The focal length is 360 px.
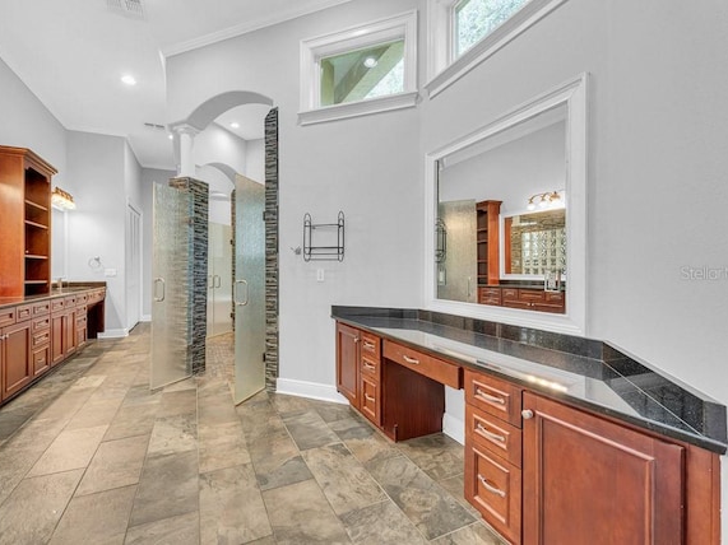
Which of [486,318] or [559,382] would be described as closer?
[559,382]

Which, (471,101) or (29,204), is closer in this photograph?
(471,101)

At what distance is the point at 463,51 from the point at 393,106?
70 cm

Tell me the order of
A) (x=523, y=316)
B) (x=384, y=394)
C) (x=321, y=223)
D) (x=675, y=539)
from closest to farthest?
1. (x=675, y=539)
2. (x=523, y=316)
3. (x=384, y=394)
4. (x=321, y=223)

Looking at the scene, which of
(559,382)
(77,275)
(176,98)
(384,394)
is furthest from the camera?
(77,275)

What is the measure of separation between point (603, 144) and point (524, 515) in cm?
154

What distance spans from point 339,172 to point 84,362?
4003 millimetres

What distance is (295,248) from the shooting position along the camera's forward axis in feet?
10.9

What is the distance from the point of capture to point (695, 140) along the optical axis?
1066mm

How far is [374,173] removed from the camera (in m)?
3.06

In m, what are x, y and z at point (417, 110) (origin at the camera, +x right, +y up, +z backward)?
(0.42, 1.29, -2.92)

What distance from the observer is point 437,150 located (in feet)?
8.78

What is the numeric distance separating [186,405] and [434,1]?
3.78 metres

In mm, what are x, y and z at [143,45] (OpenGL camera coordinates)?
(-2322, 2389, -3712)

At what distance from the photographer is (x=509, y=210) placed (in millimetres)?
2150

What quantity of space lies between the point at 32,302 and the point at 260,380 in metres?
2.34

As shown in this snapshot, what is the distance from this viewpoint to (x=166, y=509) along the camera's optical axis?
1.73 metres

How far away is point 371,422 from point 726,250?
218 cm

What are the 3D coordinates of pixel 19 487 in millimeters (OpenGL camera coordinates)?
(-1845, -1150, -1861)

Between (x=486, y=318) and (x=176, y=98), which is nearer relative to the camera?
(x=486, y=318)

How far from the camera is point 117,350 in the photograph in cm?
498

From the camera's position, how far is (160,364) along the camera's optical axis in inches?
139

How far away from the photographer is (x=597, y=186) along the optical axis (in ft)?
5.44
